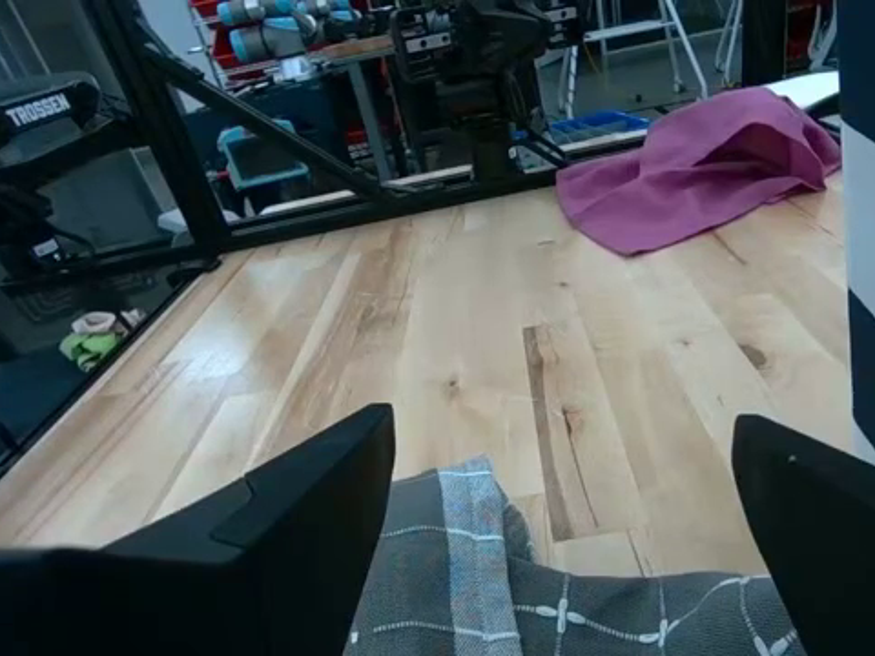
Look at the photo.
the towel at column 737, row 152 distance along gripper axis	0.410 meters
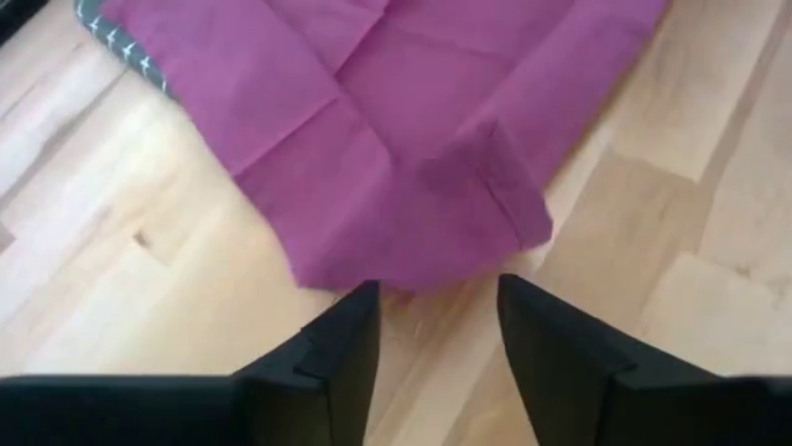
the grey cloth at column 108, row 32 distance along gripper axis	0.257 meters
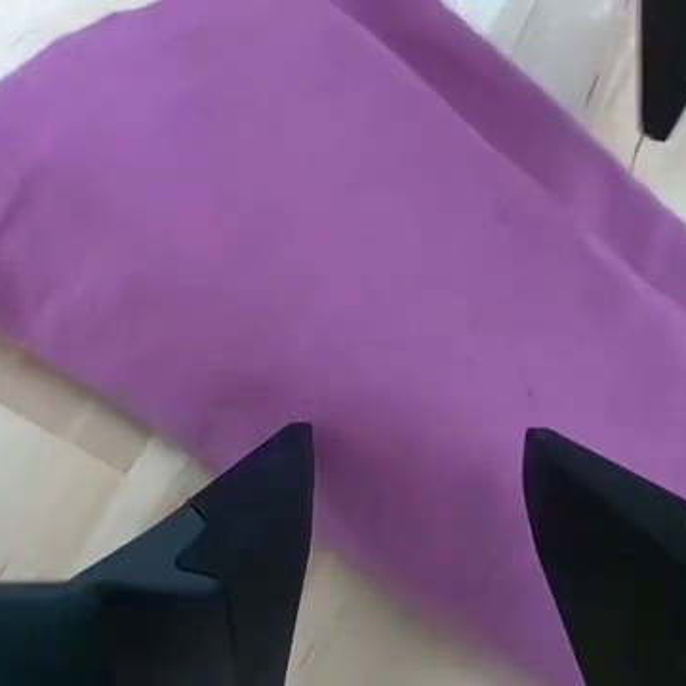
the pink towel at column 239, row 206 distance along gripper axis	0.040 meters
